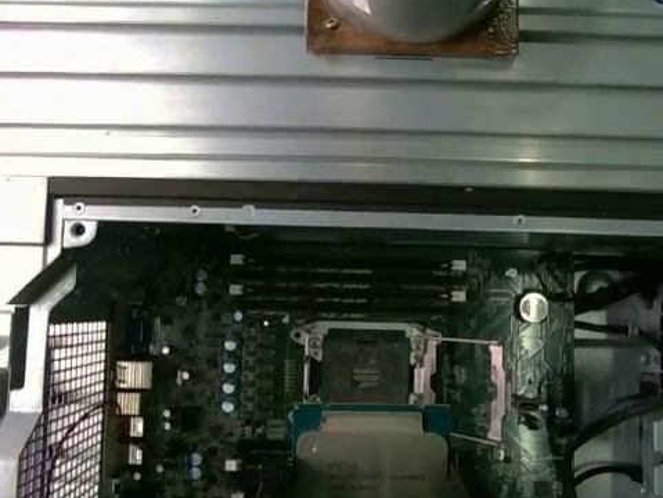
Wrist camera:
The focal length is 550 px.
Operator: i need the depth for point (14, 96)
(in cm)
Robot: 42.1
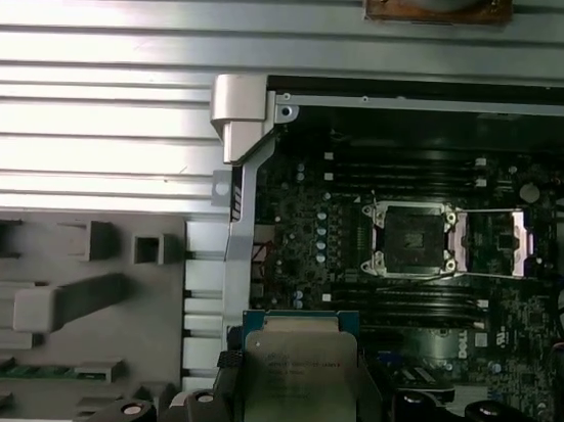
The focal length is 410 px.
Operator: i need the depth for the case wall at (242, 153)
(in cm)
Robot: 25.8
